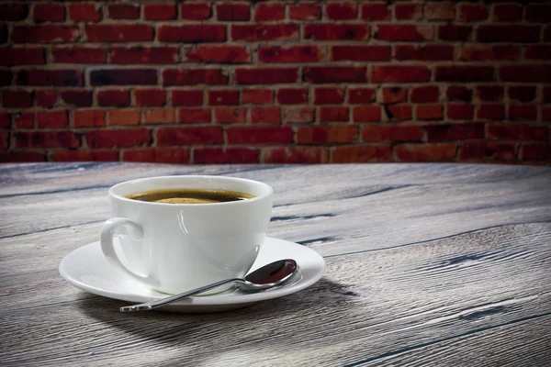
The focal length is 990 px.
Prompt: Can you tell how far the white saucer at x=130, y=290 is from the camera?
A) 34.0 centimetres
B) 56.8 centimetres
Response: B)

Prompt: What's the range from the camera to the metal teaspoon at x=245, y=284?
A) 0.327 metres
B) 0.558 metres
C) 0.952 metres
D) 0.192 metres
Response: B)

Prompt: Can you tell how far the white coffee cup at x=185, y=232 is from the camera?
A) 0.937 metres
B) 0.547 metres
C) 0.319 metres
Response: B)

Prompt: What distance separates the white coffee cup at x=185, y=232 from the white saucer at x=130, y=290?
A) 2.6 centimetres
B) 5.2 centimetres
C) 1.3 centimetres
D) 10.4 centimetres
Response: B)

